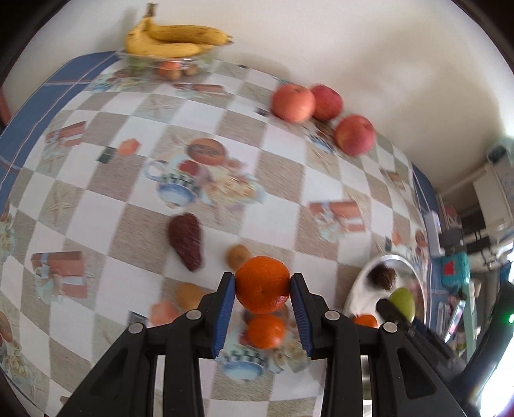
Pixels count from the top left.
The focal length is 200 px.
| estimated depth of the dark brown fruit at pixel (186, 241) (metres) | 0.169 |
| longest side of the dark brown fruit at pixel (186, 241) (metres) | 0.049 |
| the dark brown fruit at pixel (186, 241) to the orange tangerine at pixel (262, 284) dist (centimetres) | 8.7 |
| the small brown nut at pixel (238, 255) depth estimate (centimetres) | 18.5 |
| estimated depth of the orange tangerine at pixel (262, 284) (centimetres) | 11.8 |
